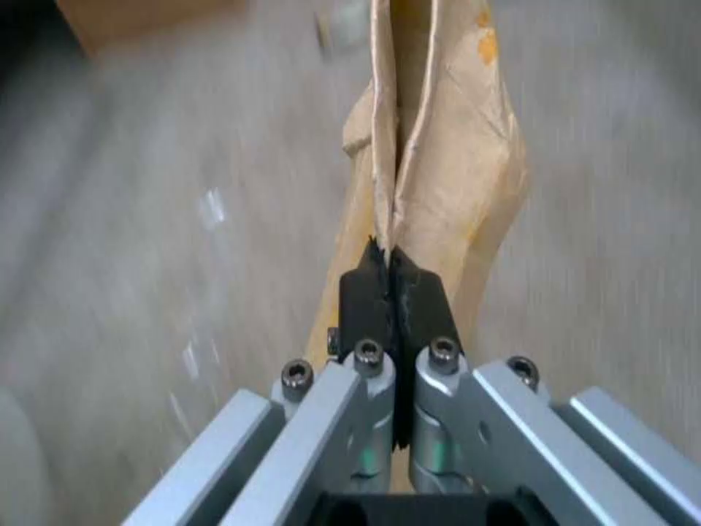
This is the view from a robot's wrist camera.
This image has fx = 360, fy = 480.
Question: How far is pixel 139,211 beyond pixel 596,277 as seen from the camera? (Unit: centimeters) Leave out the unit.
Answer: 18.0

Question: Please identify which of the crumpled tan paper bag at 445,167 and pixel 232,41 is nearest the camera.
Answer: crumpled tan paper bag at 445,167

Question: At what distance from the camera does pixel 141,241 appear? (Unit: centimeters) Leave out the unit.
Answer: 52.9

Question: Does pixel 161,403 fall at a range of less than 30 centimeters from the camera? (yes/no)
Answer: no

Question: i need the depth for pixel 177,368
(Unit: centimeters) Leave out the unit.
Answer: 41.8

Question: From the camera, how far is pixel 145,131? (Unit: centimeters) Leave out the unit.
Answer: 66.0

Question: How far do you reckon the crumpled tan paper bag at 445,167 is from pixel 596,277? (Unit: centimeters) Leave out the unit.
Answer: 32.2

